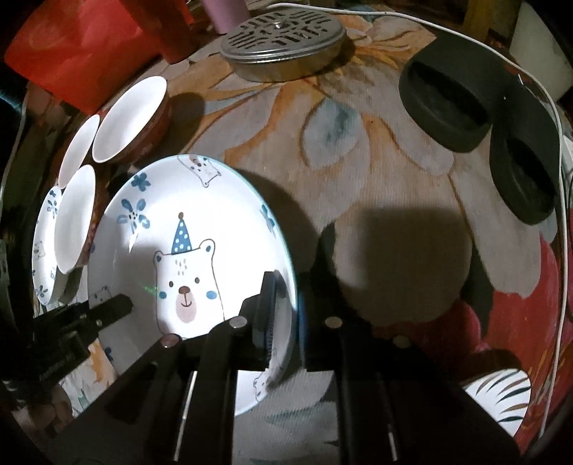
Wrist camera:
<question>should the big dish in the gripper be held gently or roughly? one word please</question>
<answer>gently</answer>
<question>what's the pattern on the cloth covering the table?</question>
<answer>it has a big floral print with leaves and petals in brown, grey and red.</answer>
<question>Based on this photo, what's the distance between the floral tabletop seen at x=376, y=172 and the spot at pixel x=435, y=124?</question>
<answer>6.7 cm</answer>
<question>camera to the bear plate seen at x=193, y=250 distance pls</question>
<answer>15.1 cm</answer>
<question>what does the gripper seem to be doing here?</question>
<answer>picking up or placing a plate</answer>
